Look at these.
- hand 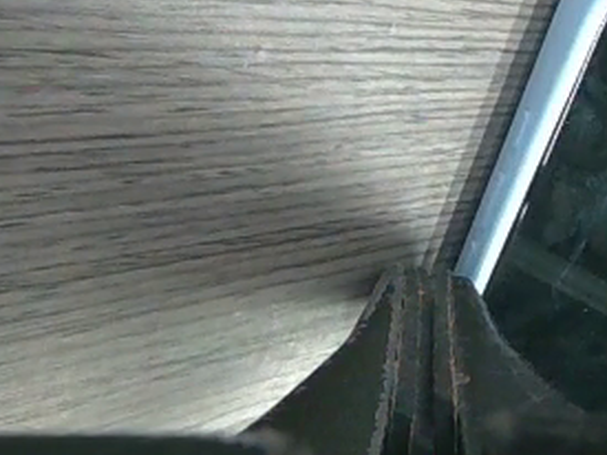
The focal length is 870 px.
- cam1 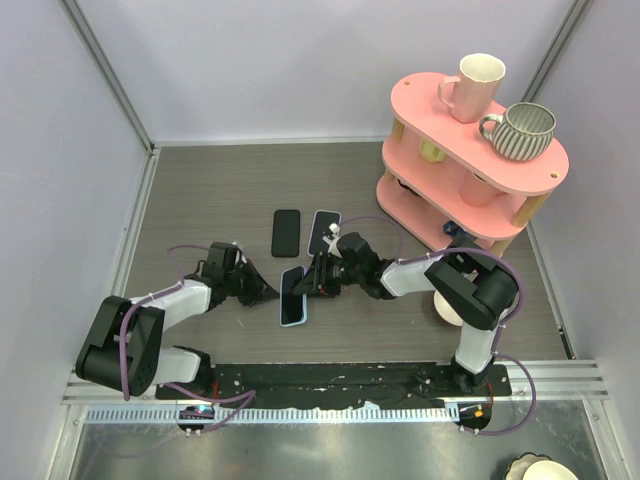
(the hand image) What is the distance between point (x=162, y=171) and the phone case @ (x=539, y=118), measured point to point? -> About 61 mm, straight-line.
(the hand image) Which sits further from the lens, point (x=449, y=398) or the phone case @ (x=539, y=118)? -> The phone case @ (x=539, y=118) is further away.
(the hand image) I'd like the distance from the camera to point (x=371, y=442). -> 77 mm from the camera.
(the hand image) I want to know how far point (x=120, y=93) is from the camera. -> 99 mm or so.
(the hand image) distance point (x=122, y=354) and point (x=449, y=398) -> Looks like 52 mm.
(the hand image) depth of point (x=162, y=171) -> Point (x=162, y=171) sits about 109 mm away.
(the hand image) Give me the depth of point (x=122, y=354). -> That's 123 mm.
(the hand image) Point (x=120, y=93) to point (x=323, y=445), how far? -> About 45 mm, straight-line.
